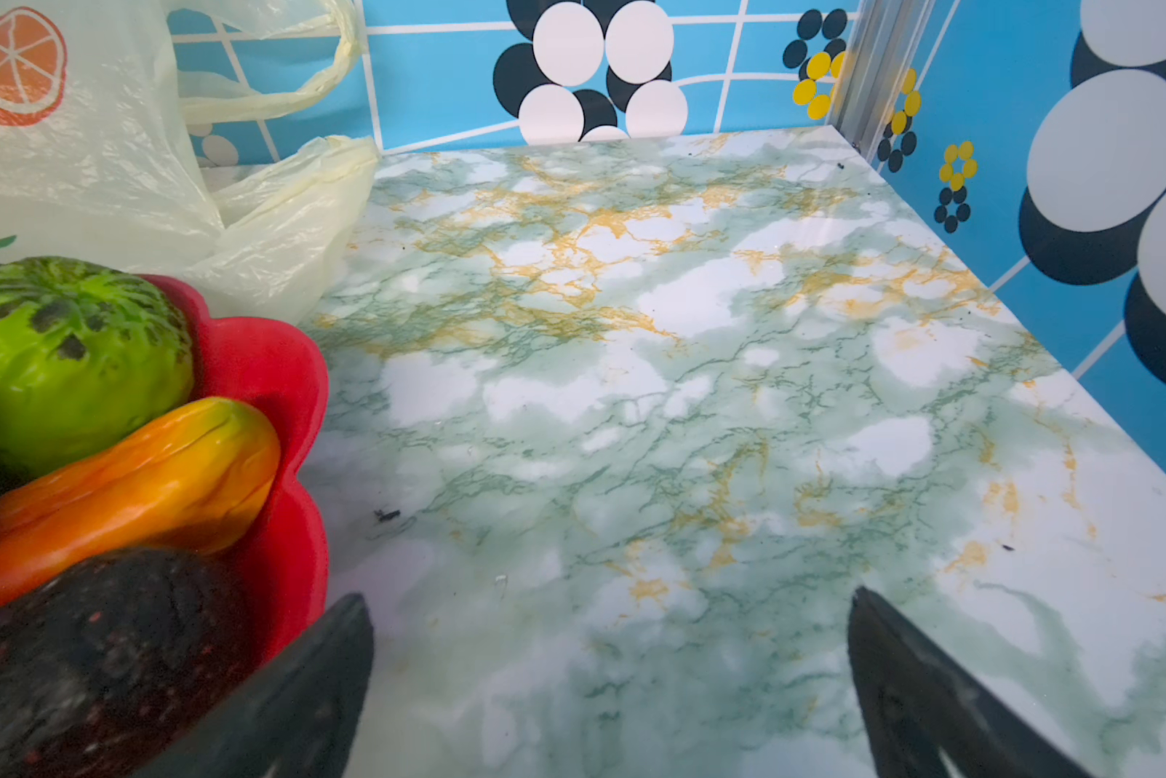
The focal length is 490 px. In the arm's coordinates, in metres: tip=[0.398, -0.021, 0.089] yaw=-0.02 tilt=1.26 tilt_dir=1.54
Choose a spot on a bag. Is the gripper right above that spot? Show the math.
Bag: pixel (33, 113)
Where the gripper would land: (600, 706)
Offset right in the image ≈ -0.280 m
Offset up in the image ≈ 0.216 m
Image right, in the arm's axes = (cos(yaw), sin(yaw)) = (cos(-0.02), sin(-0.02)) = (1.000, -0.020)
Image up, in the arm's axes = (-sin(yaw), cos(yaw)) = (0.020, 1.000)
Move = offset right × image right + offset up × image up = -0.280 × (1.000, -0.020) + 0.216 × (0.020, 1.000) = (-0.276, 0.222) m
Target = tip + move = (0.398, -0.021) + (-0.276, 0.222) = (0.122, 0.201) m
Distance to move = √((-0.276)² + 0.222²) = 0.354 m
Lined up (within 0.02 m)? 0.354 ≥ 0.02, so no
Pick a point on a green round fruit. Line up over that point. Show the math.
Green round fruit: pixel (53, 349)
Where the gripper would land: (600, 706)
Offset right in the image ≈ -0.163 m
Offset up in the image ≈ 0.072 m
Image right, in the arm's axes = (cos(yaw), sin(yaw)) = (cos(-0.02), sin(-0.02)) = (1.000, -0.020)
Image up, in the arm's axes = (-sin(yaw), cos(yaw)) = (0.020, 1.000)
Move = offset right × image right + offset up × image up = -0.163 × (1.000, -0.020) + 0.072 × (0.020, 1.000) = (-0.162, 0.075) m
Target = tip + move = (0.398, -0.021) + (-0.162, 0.075) = (0.236, 0.054) m
Distance to move = √((-0.162)² + 0.075²) = 0.179 m
Lined up to begin with (within 0.02 m)? 0.179 ≥ 0.02, so no
